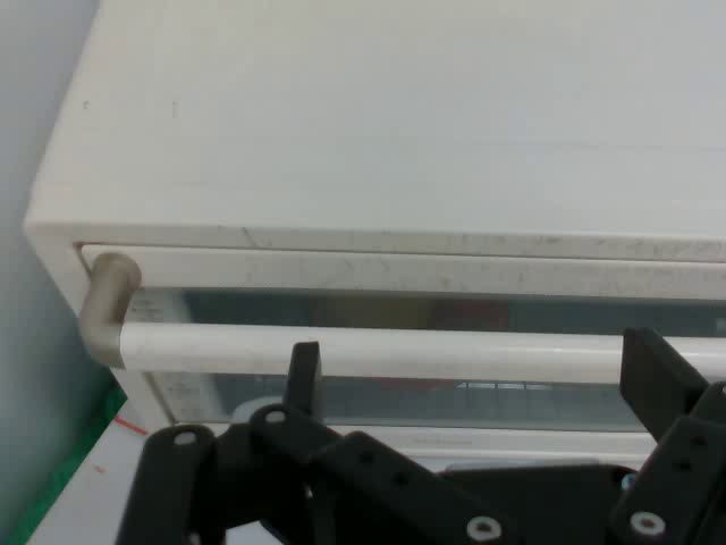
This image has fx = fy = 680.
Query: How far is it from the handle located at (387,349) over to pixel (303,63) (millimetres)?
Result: 165
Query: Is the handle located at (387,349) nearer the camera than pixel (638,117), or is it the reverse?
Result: handle located at (387,349)
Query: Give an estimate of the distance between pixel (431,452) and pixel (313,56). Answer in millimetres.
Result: 233
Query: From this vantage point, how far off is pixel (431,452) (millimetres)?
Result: 403
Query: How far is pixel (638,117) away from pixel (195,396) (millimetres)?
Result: 270
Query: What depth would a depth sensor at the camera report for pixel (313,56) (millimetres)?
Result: 366
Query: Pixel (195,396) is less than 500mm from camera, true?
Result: Yep
